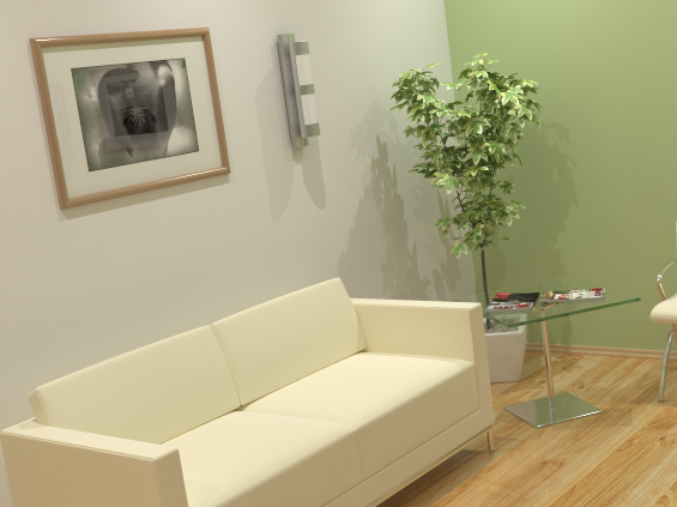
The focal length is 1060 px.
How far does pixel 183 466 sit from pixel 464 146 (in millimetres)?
2752

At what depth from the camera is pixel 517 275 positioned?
675cm

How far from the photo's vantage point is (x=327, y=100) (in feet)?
19.0

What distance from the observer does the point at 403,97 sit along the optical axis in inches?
232

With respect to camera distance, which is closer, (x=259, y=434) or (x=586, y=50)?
(x=259, y=434)

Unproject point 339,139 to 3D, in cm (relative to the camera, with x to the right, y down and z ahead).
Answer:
(1, -63, 586)

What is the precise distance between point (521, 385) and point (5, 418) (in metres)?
3.02

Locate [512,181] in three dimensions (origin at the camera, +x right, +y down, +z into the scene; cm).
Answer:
(109, -45, 663)

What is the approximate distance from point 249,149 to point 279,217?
15.7 inches

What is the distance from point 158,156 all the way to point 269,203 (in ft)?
2.48

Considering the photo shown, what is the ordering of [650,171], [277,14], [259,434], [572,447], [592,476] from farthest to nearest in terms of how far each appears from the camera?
[650,171] > [277,14] > [572,447] > [592,476] > [259,434]

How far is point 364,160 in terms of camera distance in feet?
19.8

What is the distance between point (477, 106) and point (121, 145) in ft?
8.94

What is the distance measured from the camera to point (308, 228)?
5664 mm

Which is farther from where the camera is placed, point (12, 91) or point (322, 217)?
point (322, 217)

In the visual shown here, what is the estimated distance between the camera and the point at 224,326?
4.74m

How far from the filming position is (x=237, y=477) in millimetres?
3846

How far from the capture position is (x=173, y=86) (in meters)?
4.92

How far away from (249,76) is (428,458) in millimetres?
2074

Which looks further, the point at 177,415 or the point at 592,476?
the point at 592,476

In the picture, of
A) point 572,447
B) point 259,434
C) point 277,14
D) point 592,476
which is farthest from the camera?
point 277,14

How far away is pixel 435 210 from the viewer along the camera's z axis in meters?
6.60

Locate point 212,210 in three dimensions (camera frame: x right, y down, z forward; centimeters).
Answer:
(-60, -21, 512)
